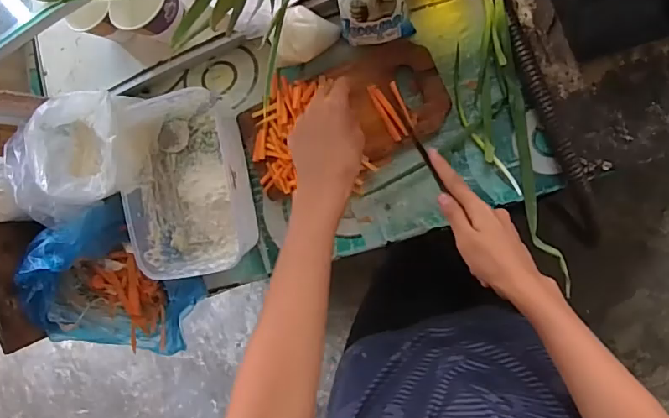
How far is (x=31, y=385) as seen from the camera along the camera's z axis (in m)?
1.78

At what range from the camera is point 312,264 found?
1.379 ft

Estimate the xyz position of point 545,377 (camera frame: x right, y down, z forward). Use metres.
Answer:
(0.196, 0.163, 0.442)

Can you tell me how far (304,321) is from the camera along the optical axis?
1.288 ft

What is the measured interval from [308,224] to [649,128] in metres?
0.42

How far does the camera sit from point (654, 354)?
1345 millimetres

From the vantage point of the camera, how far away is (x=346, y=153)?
46.1 cm

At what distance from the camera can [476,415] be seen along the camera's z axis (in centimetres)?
40.5

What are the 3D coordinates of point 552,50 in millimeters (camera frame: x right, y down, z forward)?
(251, -180, 537)

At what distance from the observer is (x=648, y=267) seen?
1.33 metres

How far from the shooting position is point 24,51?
65.9 centimetres

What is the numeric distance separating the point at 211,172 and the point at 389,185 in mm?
218

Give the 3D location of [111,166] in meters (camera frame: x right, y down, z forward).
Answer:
(-0.241, -0.042, 0.518)

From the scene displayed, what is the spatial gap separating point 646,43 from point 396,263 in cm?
49.0

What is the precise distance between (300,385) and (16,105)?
17.71 inches

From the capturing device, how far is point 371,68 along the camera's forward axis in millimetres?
563
